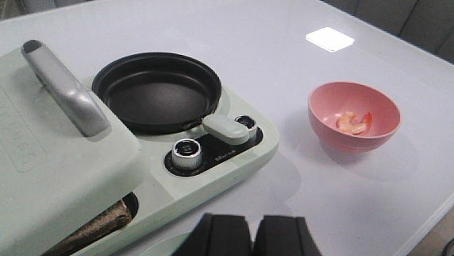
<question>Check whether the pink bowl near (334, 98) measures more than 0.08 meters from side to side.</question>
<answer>Yes.</answer>
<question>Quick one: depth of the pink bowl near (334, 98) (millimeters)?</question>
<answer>618</answer>
